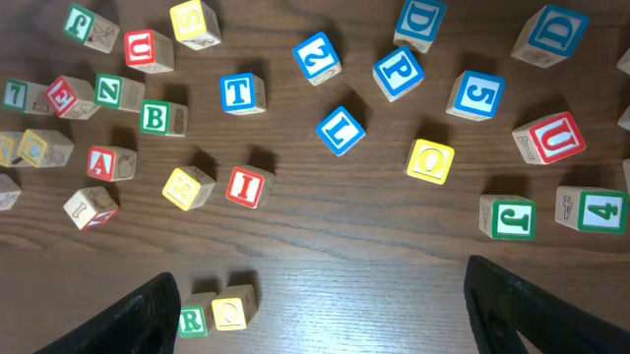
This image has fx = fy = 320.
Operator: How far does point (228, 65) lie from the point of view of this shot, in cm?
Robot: around 30.5 centimeters
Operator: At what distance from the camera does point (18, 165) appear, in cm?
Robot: around 33.7 centimeters
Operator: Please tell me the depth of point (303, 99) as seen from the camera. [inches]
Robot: around 11.6 inches
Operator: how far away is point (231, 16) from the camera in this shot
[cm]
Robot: around 30.1 centimeters
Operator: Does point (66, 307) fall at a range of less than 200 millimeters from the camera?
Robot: no
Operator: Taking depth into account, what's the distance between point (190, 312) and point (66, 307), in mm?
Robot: around 181 millimeters
